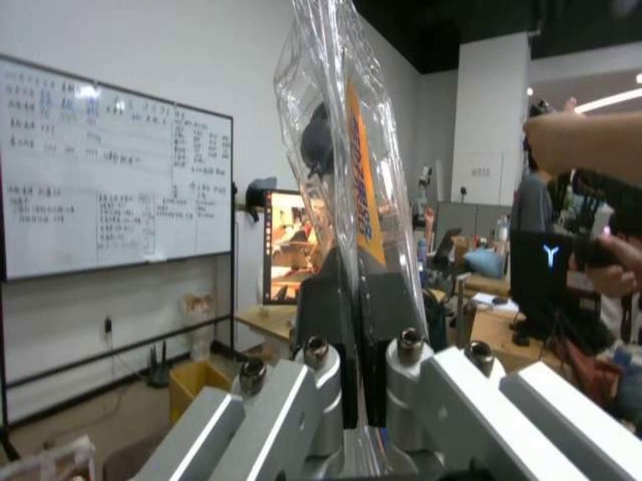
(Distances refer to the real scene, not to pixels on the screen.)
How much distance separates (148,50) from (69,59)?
47.3 cm

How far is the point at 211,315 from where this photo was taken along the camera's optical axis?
2.778 metres

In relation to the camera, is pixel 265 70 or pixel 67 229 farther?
pixel 265 70

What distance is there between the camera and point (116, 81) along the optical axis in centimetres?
209.7

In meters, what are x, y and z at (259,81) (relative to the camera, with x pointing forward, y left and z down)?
(2.920, 0.559, -1.085)

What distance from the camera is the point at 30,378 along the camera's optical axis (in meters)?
1.900

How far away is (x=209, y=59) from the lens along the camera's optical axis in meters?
2.564

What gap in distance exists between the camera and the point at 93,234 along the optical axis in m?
1.998

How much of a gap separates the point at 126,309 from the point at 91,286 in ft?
0.855

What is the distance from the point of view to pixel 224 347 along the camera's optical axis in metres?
2.808

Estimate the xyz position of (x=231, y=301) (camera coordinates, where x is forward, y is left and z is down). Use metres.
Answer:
(2.775, 0.770, 0.383)

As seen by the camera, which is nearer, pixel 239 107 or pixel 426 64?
pixel 239 107

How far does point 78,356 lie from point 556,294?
267.2cm

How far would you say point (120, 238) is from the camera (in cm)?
210.8

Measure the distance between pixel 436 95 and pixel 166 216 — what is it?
13.942 feet

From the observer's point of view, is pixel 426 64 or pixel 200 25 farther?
pixel 426 64

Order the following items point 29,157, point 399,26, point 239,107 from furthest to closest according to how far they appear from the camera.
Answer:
point 399,26, point 239,107, point 29,157

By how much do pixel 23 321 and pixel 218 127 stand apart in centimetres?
155.7

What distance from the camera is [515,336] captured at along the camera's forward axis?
4.338ft

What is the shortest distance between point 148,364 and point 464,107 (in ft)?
15.244

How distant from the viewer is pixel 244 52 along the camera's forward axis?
2.789 metres

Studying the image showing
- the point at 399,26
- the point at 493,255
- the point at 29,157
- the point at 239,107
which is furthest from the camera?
the point at 399,26

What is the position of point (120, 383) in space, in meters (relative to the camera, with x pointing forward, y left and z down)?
(2.312, 1.440, 0.766)
